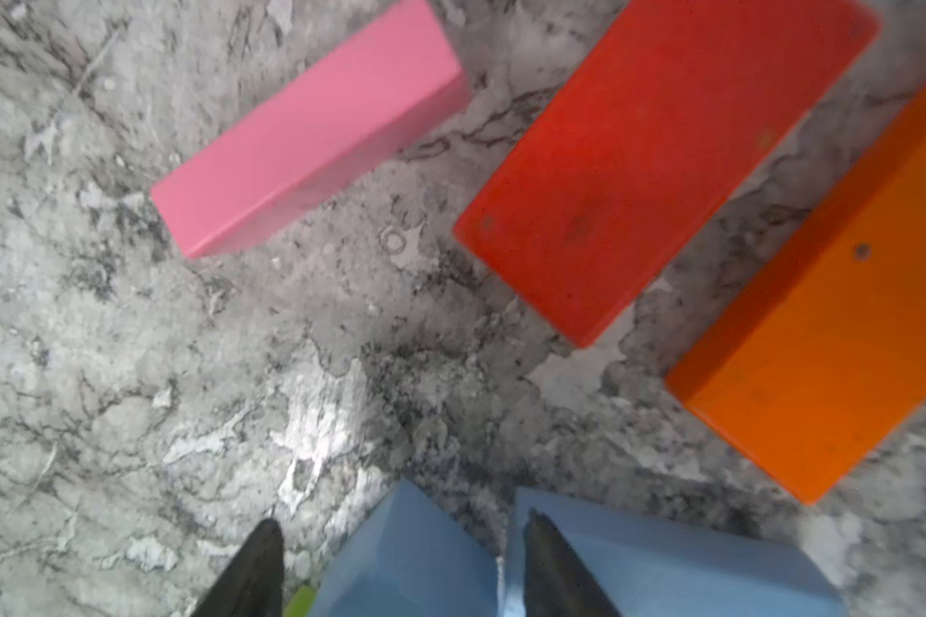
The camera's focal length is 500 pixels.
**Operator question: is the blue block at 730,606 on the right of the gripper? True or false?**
True.

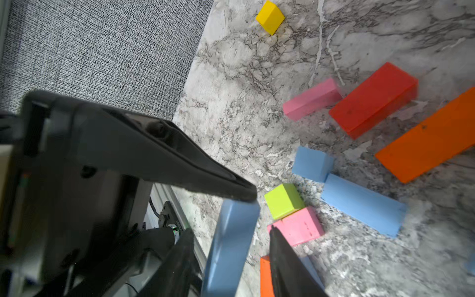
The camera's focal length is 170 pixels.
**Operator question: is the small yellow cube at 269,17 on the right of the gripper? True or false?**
True.

